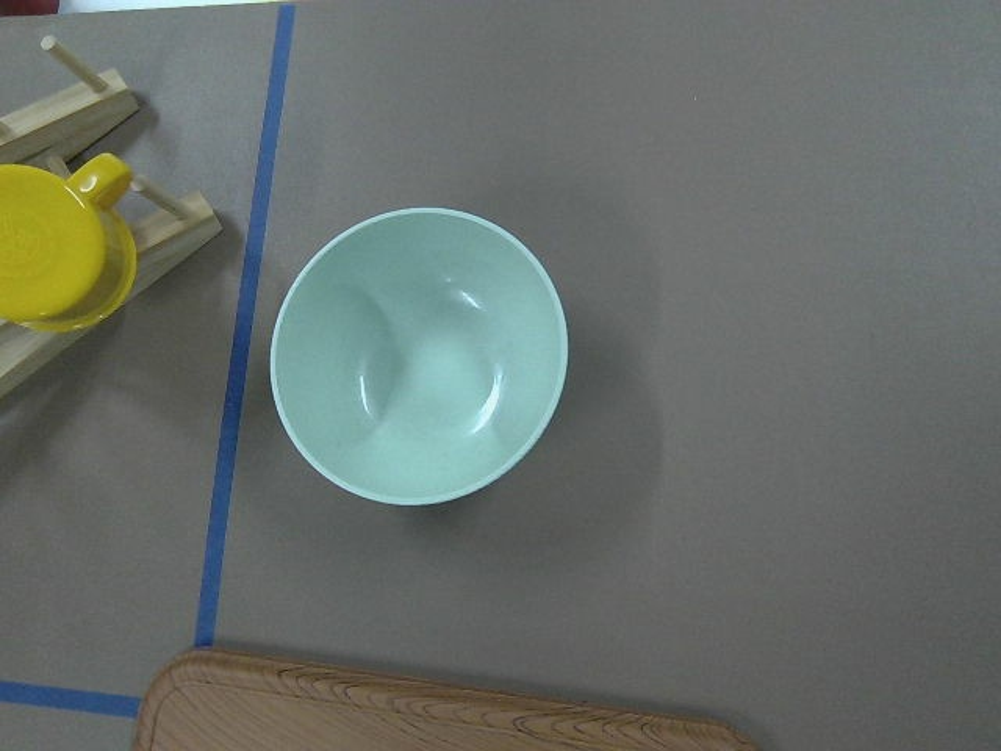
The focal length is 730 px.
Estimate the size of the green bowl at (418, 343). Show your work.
Actual size ≈ 13.4 cm
Opposite edges: (419, 208), (419, 504)
Size in the image = 504 - 208 = 296 px
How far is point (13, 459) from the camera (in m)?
0.399
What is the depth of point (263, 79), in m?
0.425
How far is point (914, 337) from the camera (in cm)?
34.7
